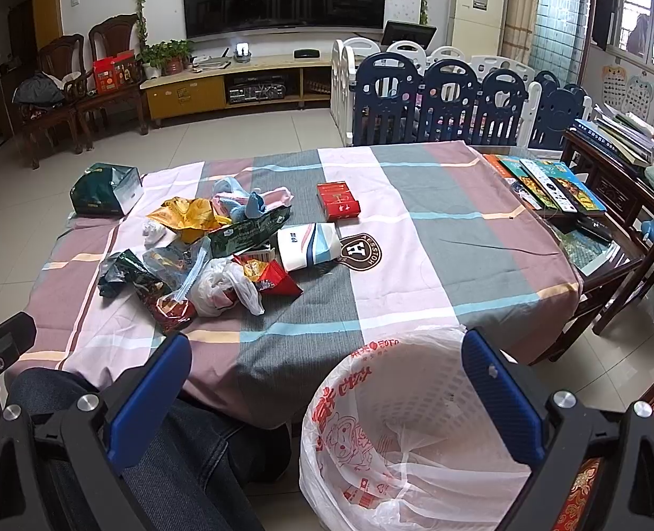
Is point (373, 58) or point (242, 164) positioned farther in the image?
point (373, 58)

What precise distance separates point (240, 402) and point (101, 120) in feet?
9.94

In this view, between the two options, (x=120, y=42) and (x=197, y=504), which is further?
(x=120, y=42)

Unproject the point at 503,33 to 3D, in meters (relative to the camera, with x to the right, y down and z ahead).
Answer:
(1.546, -1.981, 1.983)

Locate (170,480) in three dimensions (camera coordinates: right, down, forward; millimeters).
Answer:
(-134, 190, 215)

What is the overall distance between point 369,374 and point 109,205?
57.0 cm

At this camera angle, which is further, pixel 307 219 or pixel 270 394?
pixel 307 219

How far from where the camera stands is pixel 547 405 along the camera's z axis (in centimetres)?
6.6

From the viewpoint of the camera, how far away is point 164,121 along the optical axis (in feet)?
7.36

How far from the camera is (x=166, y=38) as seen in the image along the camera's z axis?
1.98 m

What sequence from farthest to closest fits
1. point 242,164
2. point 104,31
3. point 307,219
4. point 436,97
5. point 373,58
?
point 104,31 → point 436,97 → point 373,58 → point 242,164 → point 307,219

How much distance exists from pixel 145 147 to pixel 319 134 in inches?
49.04

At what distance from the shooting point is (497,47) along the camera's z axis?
6.634 feet

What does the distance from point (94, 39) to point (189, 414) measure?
314.4 cm

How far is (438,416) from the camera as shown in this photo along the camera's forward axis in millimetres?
459

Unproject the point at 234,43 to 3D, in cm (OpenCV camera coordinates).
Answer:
(-77.2, -180.8, 214.6)

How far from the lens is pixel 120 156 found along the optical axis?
1866mm

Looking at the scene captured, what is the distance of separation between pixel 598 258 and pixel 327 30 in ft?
8.67

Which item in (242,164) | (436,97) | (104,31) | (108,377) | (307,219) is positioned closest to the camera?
(108,377)

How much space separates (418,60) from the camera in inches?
79.44

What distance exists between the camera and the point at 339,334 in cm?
39.6

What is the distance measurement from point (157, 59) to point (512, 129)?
8.403 feet

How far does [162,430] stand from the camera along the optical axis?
0.866ft
